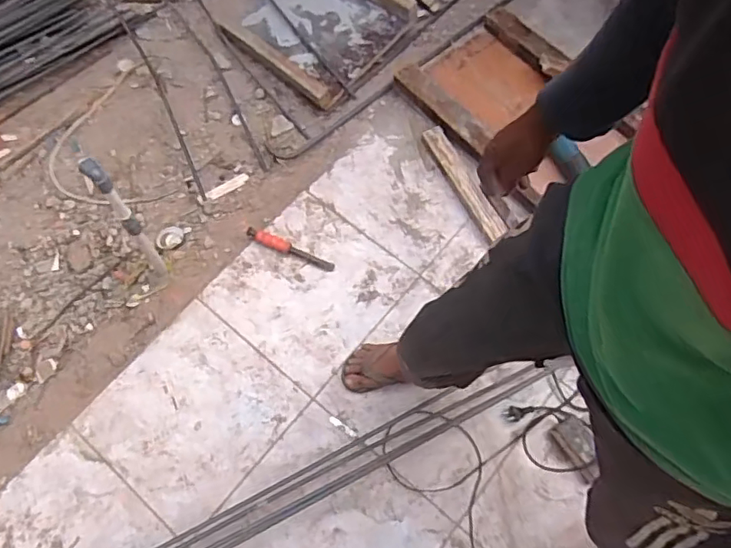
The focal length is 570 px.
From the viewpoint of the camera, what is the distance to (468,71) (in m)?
1.662

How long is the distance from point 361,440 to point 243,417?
27.3 centimetres

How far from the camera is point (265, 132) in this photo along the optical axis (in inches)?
64.15

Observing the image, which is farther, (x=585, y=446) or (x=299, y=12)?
(x=299, y=12)

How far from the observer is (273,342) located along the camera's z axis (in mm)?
1342

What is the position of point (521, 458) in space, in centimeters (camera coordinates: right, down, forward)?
(33.9, 40.4, 126.7)

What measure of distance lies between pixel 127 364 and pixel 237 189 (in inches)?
21.77

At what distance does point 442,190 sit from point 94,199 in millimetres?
960

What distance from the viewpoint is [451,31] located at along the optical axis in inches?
68.62

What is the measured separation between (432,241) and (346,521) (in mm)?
696

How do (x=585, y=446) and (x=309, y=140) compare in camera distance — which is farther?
(x=309, y=140)

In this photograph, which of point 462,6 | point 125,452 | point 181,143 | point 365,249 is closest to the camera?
point 125,452

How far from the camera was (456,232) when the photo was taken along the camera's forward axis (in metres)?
1.474

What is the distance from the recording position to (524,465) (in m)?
1.259

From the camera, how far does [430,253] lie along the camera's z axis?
1453 mm

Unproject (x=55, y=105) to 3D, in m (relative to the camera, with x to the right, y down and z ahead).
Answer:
(-0.929, -0.506, 1.632)

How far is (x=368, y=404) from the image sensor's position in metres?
1.299

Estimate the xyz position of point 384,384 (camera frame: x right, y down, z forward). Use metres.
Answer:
(0.042, 0.255, 1.307)

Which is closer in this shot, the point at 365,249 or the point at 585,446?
the point at 585,446

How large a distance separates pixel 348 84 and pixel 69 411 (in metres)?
1.150

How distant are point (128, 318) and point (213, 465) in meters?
0.423

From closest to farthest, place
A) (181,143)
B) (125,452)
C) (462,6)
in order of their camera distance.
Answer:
1. (125,452)
2. (181,143)
3. (462,6)

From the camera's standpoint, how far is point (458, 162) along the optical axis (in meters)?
1.507
